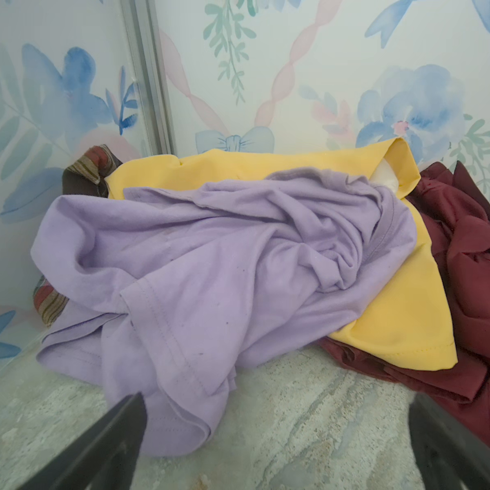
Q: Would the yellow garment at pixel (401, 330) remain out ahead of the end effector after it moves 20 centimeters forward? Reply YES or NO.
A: NO
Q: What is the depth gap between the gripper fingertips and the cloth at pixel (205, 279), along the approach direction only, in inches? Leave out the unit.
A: 4.7
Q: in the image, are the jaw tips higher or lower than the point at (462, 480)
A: higher
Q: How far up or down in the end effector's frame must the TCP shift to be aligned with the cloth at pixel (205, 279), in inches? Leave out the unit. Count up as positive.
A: -1.0
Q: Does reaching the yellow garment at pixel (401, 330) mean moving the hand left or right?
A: right
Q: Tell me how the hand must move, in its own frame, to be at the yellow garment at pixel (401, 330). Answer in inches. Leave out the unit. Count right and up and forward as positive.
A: [3.9, -2.3, 4.0]
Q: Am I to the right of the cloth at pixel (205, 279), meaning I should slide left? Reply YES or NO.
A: YES
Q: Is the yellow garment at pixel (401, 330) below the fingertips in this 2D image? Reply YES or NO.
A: NO
